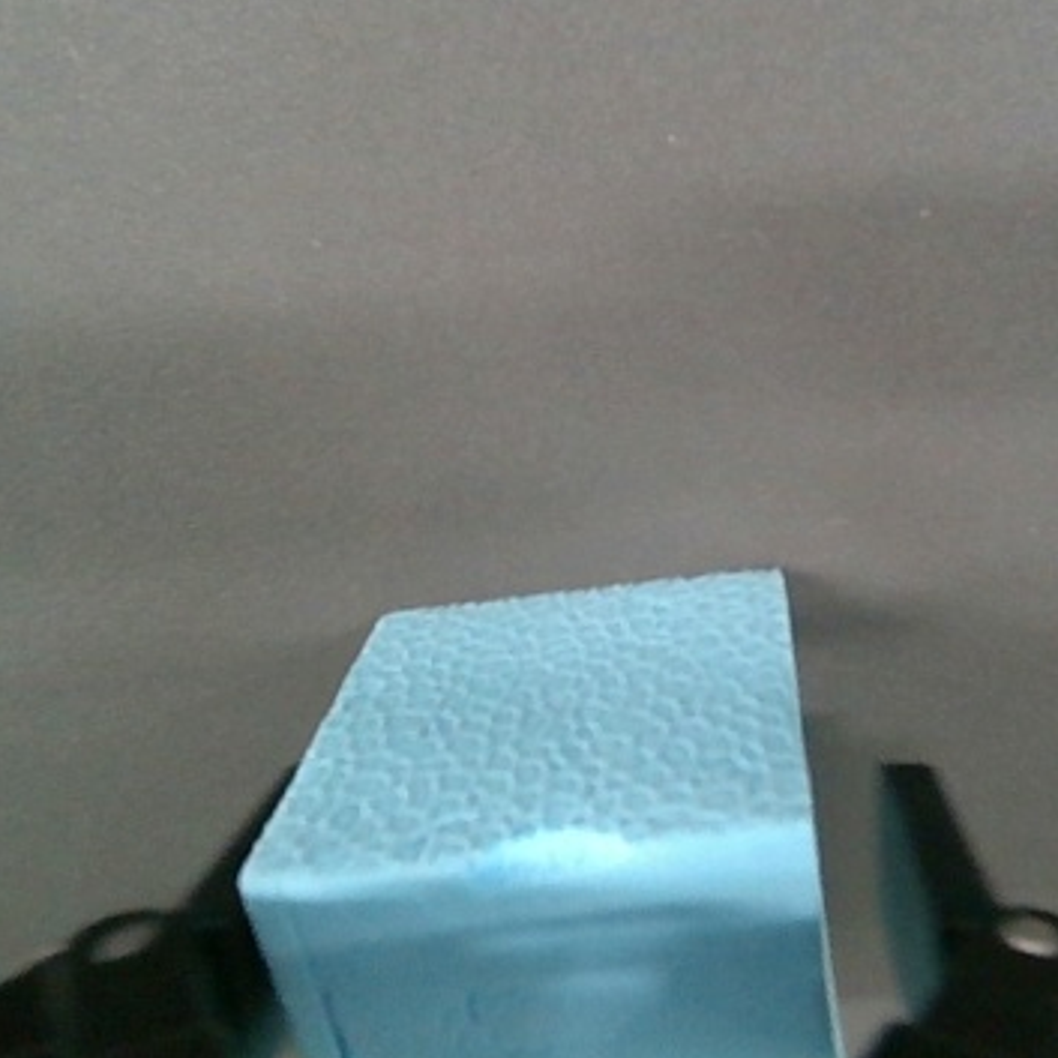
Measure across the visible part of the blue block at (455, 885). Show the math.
True span ≈ 5.6 cm
Edge pixels: (249, 909), (812, 846)
Span in pixels = sqrt((812 - 249)^2 + (909 - 846)^2) = 567 px
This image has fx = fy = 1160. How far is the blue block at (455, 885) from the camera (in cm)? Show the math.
Distance = focal length * true span / span in pixels = 1160 * 5.6 / 567 = 11.5 cm
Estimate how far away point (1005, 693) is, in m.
0.174
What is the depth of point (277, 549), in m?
0.166
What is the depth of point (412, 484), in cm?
16.3
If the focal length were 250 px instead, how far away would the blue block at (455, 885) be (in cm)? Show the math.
Distance = focal length * true span / span in pixels = 250 * 5.6 / 567 = 2.5 cm
